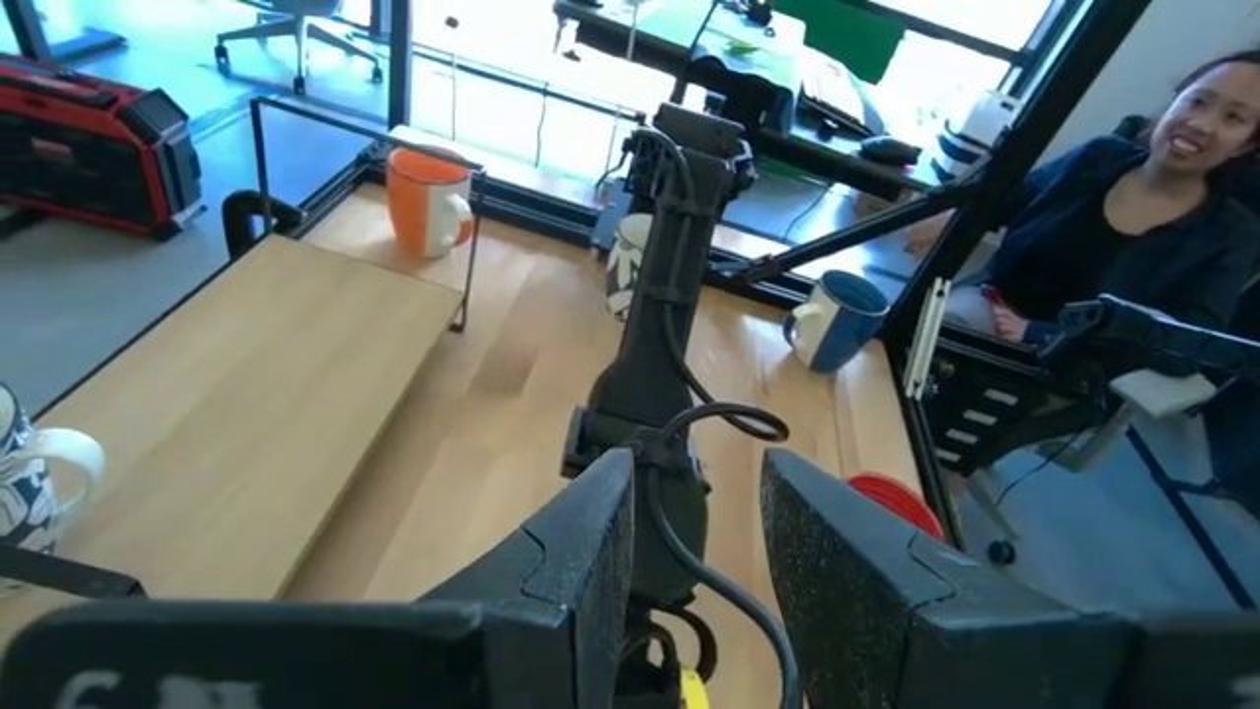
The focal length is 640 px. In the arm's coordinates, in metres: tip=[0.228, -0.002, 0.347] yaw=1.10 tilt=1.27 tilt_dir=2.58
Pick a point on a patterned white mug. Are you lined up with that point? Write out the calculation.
Patterned white mug: pixel (36, 518)
Spot straight below the gripper: below the image
Gap right in the image ~ -0.252 m
Gap up in the image ~ 0.127 m
Image right, in the arm's axes = (cos(yaw), sin(yaw)) = (cos(1.10), sin(1.10)) = (0.454, 0.891)
Image up, in the arm's axes = (-sin(yaw), cos(yaw)) = (-0.891, 0.454)
Move = gap right * image right + gap up * image up = -0.252 * (0.454, 0.891) + 0.127 * (-0.891, 0.454) = (-0.228, -0.167) m
New position = tip + move = (0.228, -0.002) + (-0.228, -0.167) = (0.000, -0.169) m
Distance to move = sqrt((-0.228)**2 + (-0.167)**2) = 0.283 m
Lined up (within 0.02 m)? 0.283 >= 0.02, so no
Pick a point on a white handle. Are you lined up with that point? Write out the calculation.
White handle: pixel (60, 444)
Spot straight below the gripper: below the image
Gap right in the image ~ -0.239 m
Gap up in the image ~ 0.140 m
Image right, in the arm's axes = (cos(yaw), sin(yaw)) = (cos(1.10), sin(1.10)) = (0.454, 0.891)
Image up, in the arm's axes = (-sin(yaw), cos(yaw)) = (-0.891, 0.454)
Move = gap right * image right + gap up * image up = -0.239 * (0.454, 0.891) + 0.140 * (-0.891, 0.454) = (-0.233, -0.149) m
New position = tip + move = (0.228, -0.002) + (-0.233, -0.149) = (-0.005, -0.151) m
Distance to move = sqrt((-0.233)**2 + (-0.149)**2) = 0.277 m
Lined up (within 0.02 m)? 0.277 >= 0.02, so no
